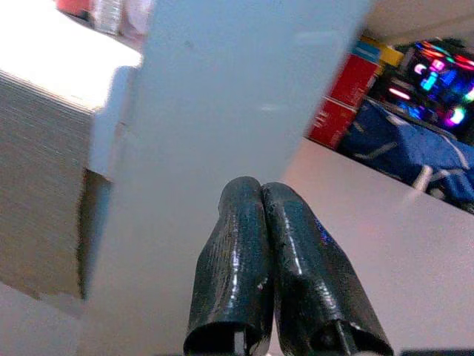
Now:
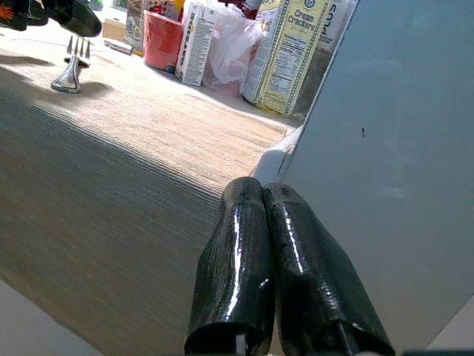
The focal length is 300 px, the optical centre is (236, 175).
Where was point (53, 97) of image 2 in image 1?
out of view
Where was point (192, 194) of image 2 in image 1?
[58, 110]
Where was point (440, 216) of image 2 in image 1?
[252, 117]
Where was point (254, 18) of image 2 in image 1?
out of view
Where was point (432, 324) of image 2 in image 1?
hidden
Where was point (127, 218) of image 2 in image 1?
[0, 138]
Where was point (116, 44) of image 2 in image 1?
out of view
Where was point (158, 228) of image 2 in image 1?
[31, 145]
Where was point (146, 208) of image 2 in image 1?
[17, 126]
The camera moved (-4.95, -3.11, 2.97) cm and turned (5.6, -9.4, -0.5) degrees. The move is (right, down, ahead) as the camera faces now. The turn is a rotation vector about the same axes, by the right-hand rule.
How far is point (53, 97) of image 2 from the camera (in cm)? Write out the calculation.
In image 1: out of view, so can't triangulate
Depth ≈ 20.9 cm
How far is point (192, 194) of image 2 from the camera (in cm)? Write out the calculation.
In image 1: (58, 110)
Lens distortion: small
With the camera's turn undone = (58, 110) rotated by (-5.6, 9.4, 0.5) degrees = (122, 143)
Shift in x = 122 - 192 = -70 px
Pixels from centre = 122 - 236 = -114 px
Depth = (focal length * move right - pixels from centre * move ahead) / shift = (300 * (-4.95) - (-114) * 2.97) / (-70) = (-1485 - (-338.58)) / (-70) = -1146.42 / (-70) = 16.4 cm
